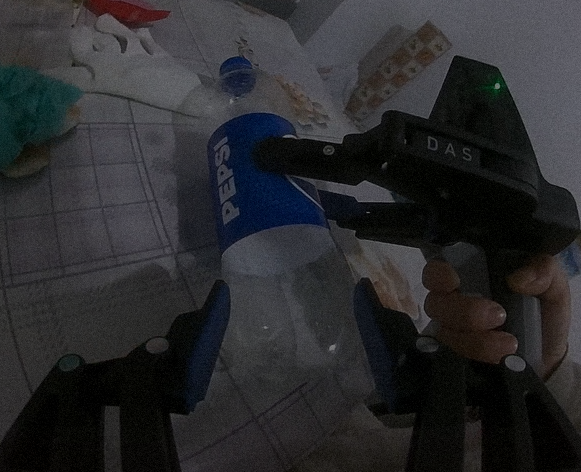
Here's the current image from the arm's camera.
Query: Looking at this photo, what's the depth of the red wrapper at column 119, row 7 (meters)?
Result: 0.203
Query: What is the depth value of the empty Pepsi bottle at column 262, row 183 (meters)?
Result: 0.141
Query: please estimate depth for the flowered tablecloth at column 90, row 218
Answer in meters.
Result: 0.144
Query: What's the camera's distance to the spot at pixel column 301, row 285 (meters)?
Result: 0.137
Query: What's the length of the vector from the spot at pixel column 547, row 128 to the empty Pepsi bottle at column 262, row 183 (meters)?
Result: 1.762
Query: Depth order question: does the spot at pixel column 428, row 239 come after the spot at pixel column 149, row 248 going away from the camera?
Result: yes
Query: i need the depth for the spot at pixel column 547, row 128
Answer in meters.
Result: 1.129
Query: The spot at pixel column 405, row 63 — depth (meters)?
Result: 1.355
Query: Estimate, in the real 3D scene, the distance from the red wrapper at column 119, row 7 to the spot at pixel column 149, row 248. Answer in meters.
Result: 0.245
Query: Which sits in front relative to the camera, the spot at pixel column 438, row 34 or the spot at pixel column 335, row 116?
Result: spot at pixel column 335, row 116
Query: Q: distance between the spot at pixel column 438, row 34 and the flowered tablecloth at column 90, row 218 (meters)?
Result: 1.668
